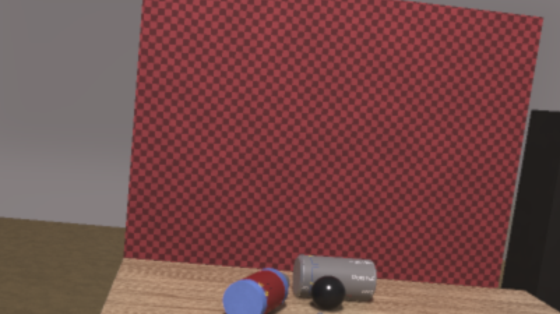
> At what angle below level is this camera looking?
5°
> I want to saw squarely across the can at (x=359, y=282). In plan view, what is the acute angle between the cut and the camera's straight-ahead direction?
10°
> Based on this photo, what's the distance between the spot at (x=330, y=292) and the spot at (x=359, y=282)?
8 centimeters
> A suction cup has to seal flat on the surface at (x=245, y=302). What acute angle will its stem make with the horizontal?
0°
